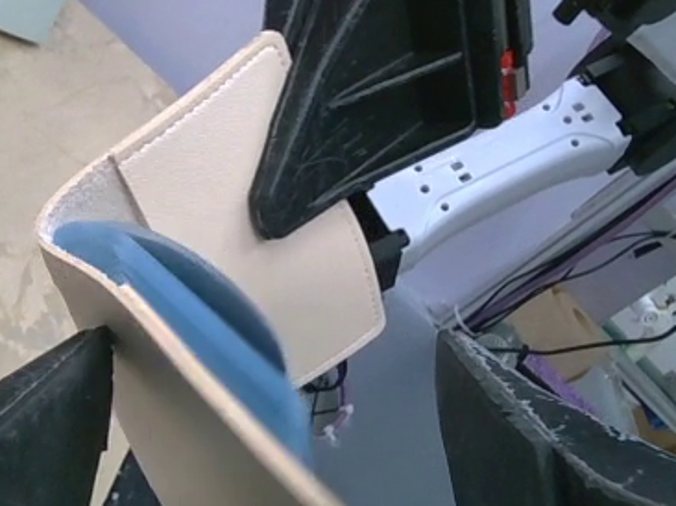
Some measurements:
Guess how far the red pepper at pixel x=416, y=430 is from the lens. No red pepper in view, so I can't say.
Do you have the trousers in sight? nope
